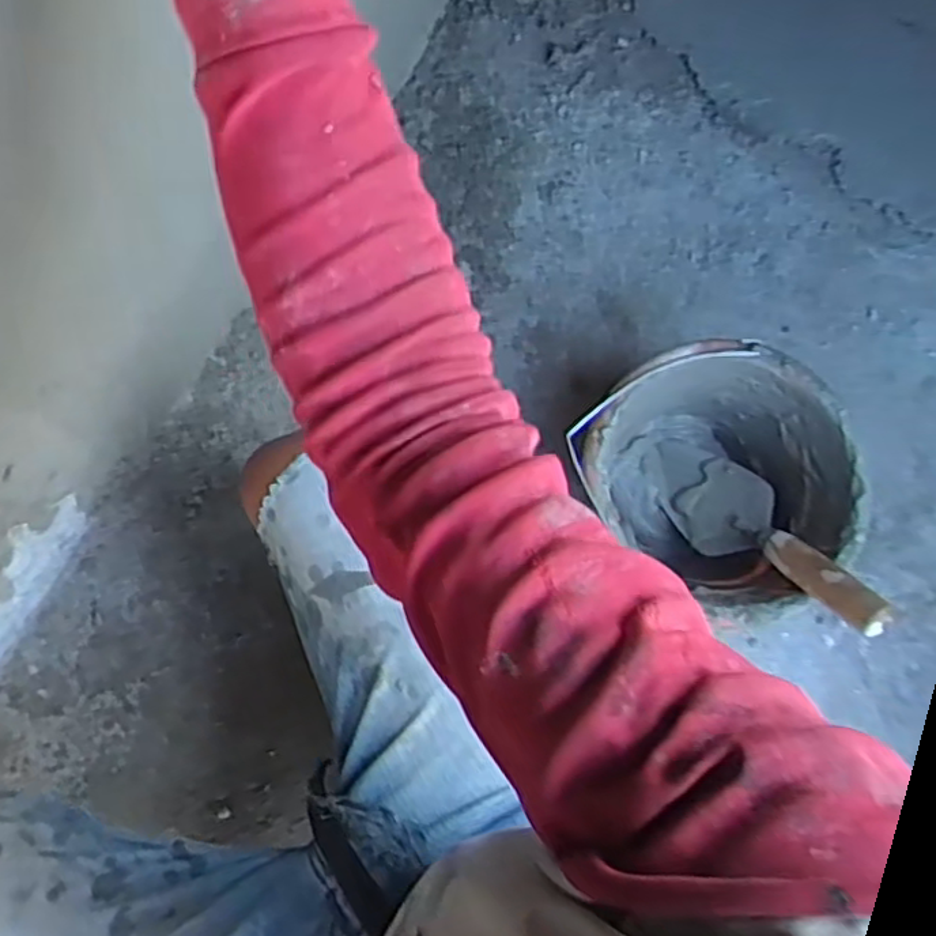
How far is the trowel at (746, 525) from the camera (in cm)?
77.5
